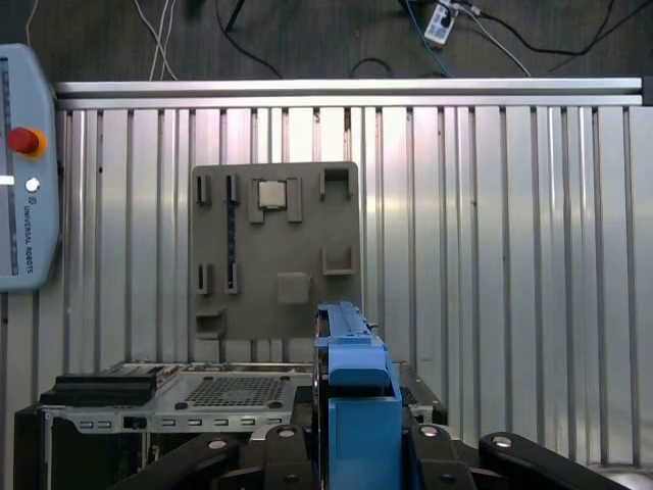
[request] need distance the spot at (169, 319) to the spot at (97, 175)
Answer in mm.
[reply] 209 millimeters
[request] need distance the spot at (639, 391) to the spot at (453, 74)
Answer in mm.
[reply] 1173 millimeters
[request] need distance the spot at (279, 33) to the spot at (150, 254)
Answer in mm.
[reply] 1149 millimeters
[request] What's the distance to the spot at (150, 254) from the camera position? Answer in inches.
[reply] 20.3 inches
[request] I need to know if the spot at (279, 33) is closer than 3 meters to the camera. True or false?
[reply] true
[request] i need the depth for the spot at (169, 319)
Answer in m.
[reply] 0.511 meters
